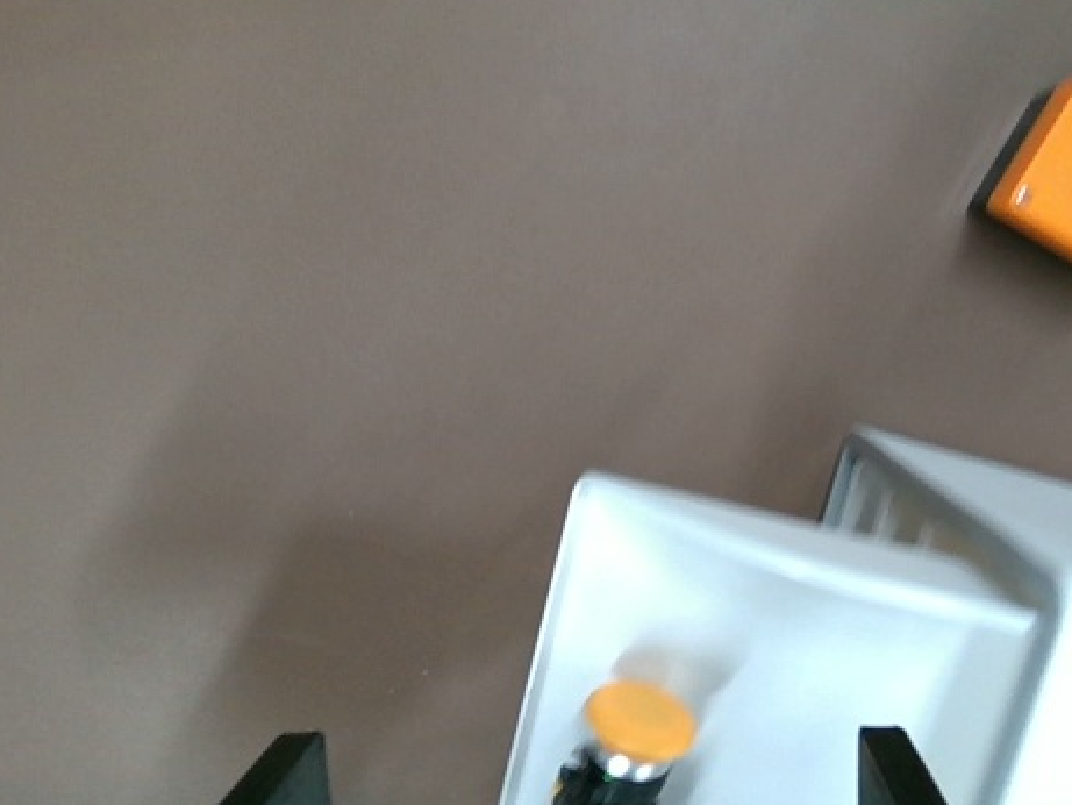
1.7 centimetres wide hole, the orange-yellow cap pass or not
Options: Yes | No
=> No
